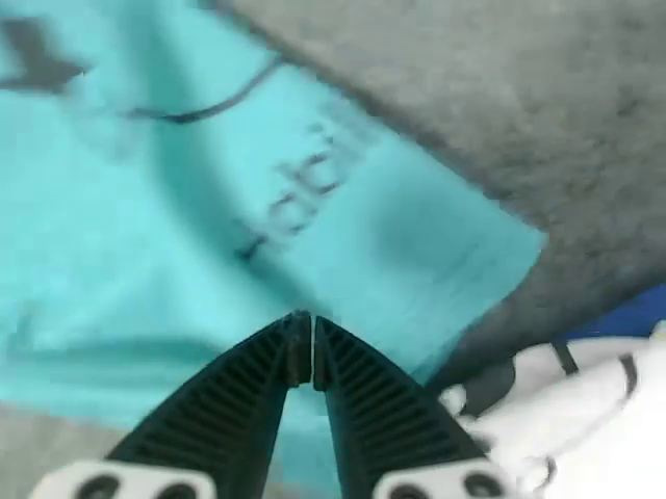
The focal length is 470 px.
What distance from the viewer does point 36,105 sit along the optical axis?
0.14 meters

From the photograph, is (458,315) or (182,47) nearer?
(182,47)

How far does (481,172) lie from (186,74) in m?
0.10

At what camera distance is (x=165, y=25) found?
13.7cm

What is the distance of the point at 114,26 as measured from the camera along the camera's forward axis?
0.14 m

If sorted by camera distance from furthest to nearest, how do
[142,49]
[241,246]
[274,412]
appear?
1. [241,246]
2. [142,49]
3. [274,412]

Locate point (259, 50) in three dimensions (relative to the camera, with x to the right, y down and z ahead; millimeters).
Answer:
(-25, -59, 140)

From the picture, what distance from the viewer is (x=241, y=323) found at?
0.17 meters

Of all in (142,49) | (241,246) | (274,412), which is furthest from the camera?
(241,246)

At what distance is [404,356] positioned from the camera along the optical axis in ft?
0.59

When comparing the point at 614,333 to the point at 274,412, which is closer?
the point at 274,412

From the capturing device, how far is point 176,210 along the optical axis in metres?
0.16

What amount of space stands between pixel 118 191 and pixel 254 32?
67 millimetres

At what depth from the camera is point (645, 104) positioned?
5.79 inches

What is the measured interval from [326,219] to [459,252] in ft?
0.16

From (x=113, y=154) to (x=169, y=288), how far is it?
0.05 meters

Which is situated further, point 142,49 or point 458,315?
point 458,315

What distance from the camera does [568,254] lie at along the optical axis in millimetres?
165

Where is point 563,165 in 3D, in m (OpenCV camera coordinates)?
(0.072, -0.028, 0.153)

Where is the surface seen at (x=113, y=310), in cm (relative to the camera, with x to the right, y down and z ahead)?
(-8.2, 2.2, 16.9)

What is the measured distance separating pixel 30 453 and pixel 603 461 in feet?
0.71

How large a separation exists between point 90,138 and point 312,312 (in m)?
0.09

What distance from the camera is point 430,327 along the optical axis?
174mm
